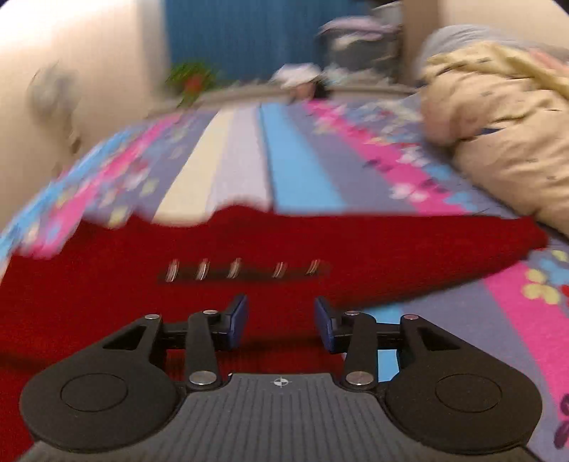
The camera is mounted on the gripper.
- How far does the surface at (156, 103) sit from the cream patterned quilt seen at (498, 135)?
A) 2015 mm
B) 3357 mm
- A
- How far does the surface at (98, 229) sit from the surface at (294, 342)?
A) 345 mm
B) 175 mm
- A
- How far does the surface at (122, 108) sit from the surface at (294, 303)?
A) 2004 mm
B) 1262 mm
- A
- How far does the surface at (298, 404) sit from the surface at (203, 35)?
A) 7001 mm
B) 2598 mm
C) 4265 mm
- B
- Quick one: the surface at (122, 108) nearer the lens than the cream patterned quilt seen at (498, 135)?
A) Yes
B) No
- B
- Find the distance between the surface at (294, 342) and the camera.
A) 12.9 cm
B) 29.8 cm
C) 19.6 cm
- C
